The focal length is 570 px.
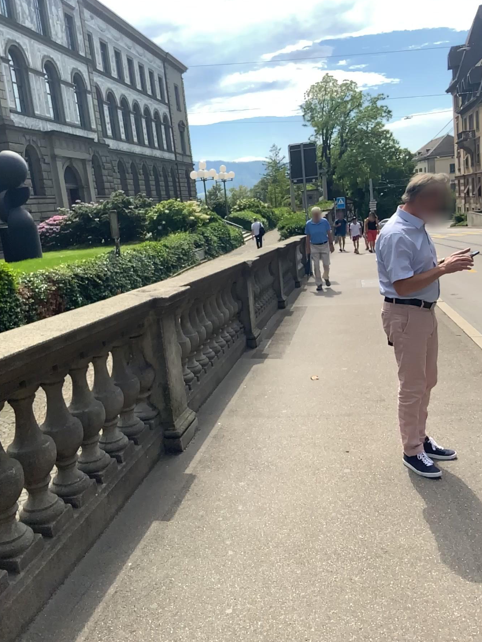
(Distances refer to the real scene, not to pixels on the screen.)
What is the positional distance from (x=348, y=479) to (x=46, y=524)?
5.40ft

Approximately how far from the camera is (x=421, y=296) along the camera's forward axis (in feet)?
10.4

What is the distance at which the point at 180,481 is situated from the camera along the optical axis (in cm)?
332

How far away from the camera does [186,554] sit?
8.47ft

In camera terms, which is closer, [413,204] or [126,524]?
[126,524]

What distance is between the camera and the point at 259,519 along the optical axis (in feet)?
9.39

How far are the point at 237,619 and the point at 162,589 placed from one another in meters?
0.36

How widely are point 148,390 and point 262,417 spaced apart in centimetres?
106

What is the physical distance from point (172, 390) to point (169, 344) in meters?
0.31

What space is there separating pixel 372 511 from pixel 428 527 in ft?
0.93

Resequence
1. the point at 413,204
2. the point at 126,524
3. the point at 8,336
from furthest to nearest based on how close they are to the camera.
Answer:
the point at 413,204 → the point at 126,524 → the point at 8,336

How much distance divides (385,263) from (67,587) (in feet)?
7.24

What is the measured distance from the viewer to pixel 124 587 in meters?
2.36

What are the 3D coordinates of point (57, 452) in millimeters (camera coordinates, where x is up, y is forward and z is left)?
(-590, 2579, 827)

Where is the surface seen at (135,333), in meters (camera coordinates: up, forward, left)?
(-0.08, 3.47, 0.64)

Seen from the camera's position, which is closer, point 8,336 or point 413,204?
point 8,336

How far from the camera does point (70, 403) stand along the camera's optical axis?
2813 mm

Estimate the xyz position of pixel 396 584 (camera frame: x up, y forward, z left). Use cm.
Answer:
(-105, 231, -62)

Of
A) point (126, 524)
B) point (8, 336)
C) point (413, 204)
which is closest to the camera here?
point (8, 336)

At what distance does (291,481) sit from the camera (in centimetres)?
325

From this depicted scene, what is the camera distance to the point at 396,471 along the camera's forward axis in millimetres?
3295

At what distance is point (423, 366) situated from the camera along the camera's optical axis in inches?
127
